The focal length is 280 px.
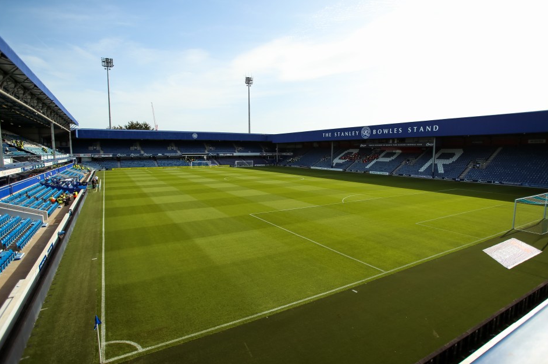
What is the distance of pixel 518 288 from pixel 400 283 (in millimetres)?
3349

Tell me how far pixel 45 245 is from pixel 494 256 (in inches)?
692

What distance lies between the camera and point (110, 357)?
18.7 feet

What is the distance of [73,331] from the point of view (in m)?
6.52

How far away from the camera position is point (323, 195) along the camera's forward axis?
23979 millimetres

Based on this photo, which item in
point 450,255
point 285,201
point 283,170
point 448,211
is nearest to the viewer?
point 450,255

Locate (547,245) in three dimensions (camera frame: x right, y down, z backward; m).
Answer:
(11.48, 2.69, -11.77)

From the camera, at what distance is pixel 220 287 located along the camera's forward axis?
8516 millimetres

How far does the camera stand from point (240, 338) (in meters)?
6.19

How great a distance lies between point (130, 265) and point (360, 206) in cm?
1461

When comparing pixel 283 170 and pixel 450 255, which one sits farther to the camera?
pixel 283 170

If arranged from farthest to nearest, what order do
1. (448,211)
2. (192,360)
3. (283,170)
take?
(283,170), (448,211), (192,360)

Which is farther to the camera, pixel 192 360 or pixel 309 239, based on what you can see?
pixel 309 239

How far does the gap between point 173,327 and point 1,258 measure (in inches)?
275

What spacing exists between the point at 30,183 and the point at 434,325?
1050 inches

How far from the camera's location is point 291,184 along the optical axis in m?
31.3

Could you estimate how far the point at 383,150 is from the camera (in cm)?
4976

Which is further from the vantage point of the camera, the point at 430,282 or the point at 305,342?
the point at 430,282

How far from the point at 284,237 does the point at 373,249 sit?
390 cm

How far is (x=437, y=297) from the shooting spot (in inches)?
306

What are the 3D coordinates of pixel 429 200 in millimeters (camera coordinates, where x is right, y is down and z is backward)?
(12106, 1447, -21822)

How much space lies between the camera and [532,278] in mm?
8853

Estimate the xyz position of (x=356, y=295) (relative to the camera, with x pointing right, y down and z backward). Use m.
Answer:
(2.33, 3.21, -7.96)
